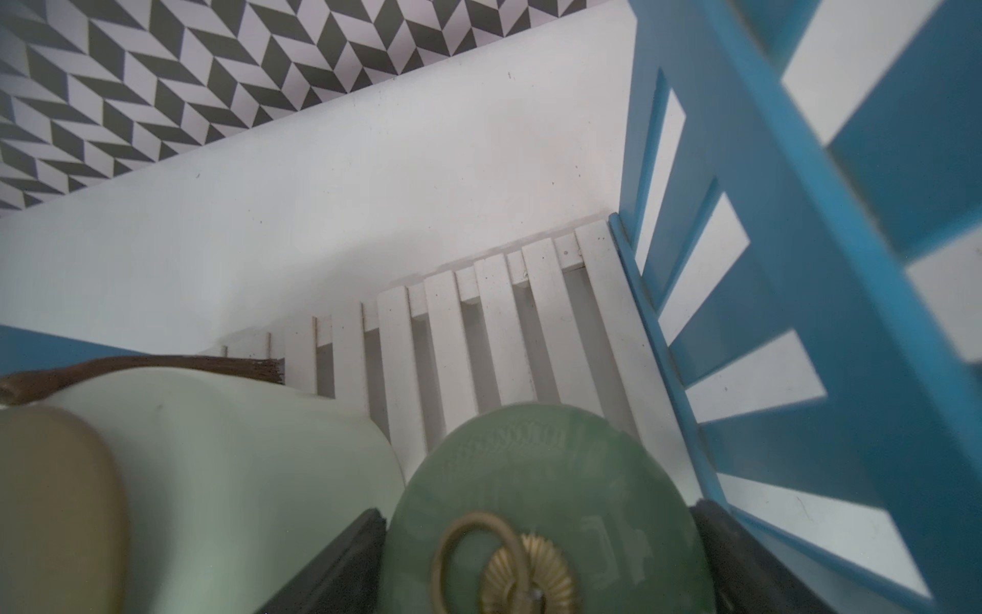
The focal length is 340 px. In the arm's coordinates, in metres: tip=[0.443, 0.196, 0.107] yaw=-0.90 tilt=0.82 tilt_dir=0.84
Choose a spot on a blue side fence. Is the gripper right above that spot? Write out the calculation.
Blue side fence: pixel (844, 210)
Where the gripper would land: (527, 517)
Error right in the picture ≈ 0.061 m
Error up in the picture ≈ 0.054 m
Picture right, in the arm's axes = (cos(yaw), sin(yaw)) = (cos(-0.90), sin(-0.90)) = (0.622, -0.783)
Picture up, in the arm's axes = (-sin(yaw), cos(yaw)) = (0.783, 0.622)
Move = error right × picture right + error up × picture up = 0.061 × (0.622, -0.783) + 0.054 × (0.783, 0.622) = (0.080, -0.014) m
Target = tip + move = (0.443, 0.196) + (0.080, -0.014) = (0.523, 0.182) m
Length of the move = √(0.080² + (-0.014)²) = 0.081 m
Lined up (within 0.02 m)? 0.081 ≥ 0.02, so no
